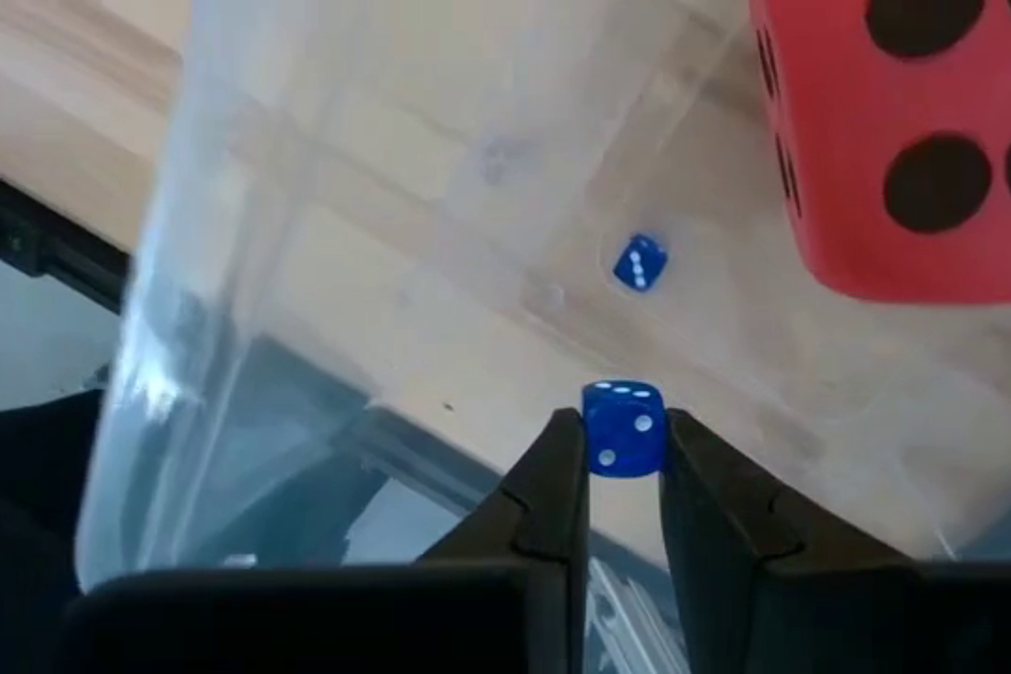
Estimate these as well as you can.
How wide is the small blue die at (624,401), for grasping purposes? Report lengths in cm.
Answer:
I'd estimate 1.3 centimeters.
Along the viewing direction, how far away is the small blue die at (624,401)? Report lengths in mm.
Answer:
The depth is 99 millimeters.
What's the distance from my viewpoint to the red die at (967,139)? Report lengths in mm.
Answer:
101 millimeters or so.
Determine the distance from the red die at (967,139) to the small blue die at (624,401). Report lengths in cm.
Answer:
7.2 centimeters
